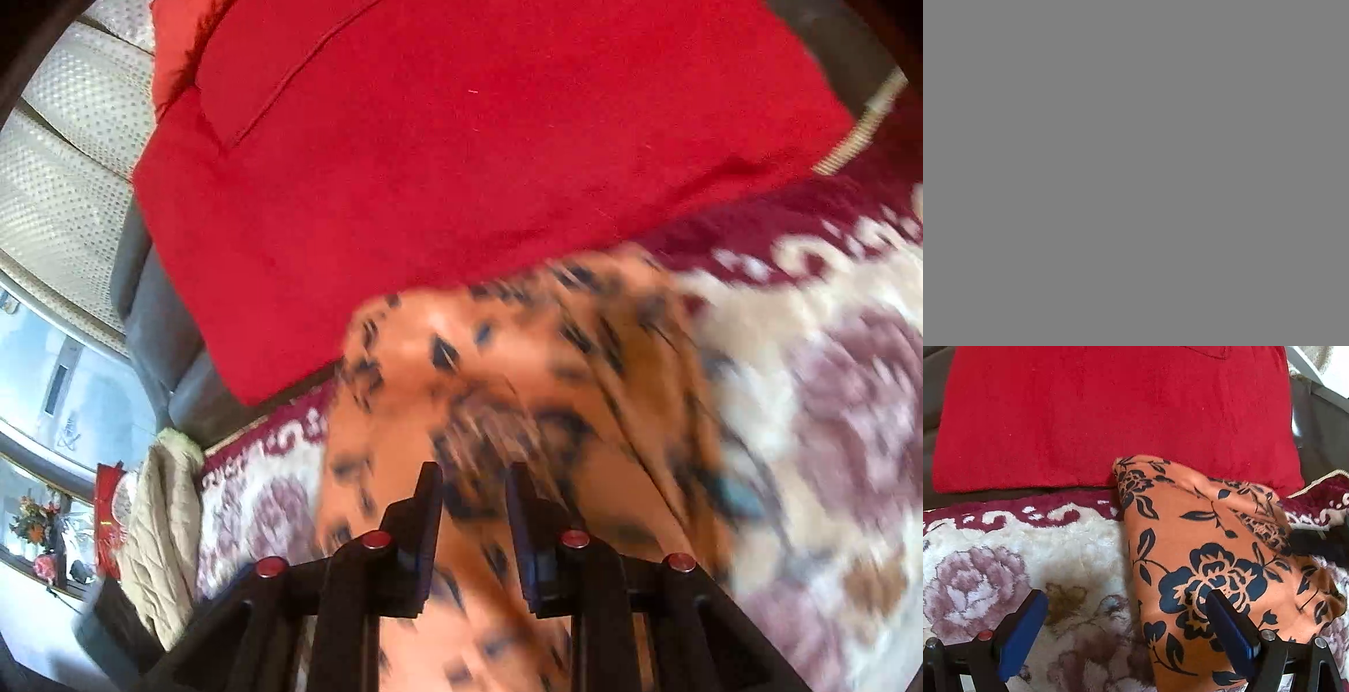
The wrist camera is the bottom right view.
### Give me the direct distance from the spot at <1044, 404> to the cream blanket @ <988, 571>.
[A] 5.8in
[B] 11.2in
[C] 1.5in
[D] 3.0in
B

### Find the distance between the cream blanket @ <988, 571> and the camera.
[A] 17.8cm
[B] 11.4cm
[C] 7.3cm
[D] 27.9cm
A

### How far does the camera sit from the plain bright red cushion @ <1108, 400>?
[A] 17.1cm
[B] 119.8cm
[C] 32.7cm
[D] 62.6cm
C

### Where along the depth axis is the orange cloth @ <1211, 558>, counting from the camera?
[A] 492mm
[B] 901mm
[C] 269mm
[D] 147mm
D

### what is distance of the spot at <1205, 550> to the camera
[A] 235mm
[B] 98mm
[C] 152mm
C

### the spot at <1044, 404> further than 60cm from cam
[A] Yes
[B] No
B

